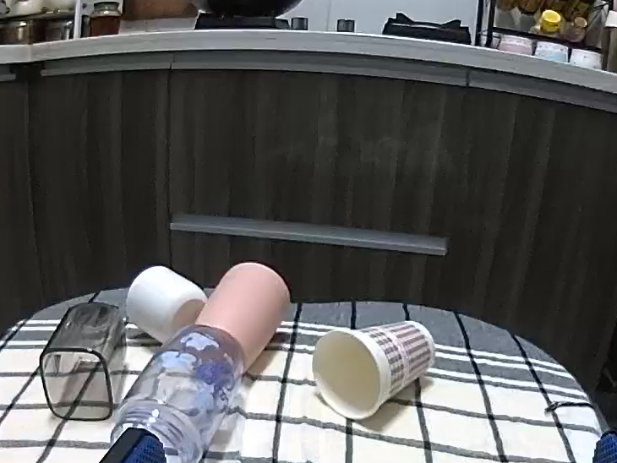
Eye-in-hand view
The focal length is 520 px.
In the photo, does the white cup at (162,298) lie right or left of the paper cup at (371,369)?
left
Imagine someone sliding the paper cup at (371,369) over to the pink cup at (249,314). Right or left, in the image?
left
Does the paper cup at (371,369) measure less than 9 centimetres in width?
yes
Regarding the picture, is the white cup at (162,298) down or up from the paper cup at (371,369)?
up
